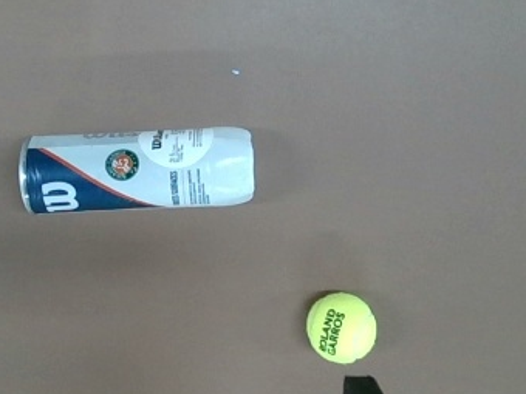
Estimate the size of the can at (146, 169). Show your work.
Physical size ≈ 21.0 cm
Edges: (19, 174), (252, 165)
Size in pixels = sqrt((252 - 19)^2 + (174 - 165)^2) = 233 px
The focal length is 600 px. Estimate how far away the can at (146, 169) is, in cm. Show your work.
Depth = focal length * physical size / size in pixels = 600 * 21.0 / 233 = 54.1 cm
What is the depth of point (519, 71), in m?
0.58
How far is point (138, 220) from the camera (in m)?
0.62
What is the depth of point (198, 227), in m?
0.62
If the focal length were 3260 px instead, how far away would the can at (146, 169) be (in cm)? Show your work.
Depth = focal length * physical size / size in pixels = 3260 * 21.0 / 233 = 293.8 cm
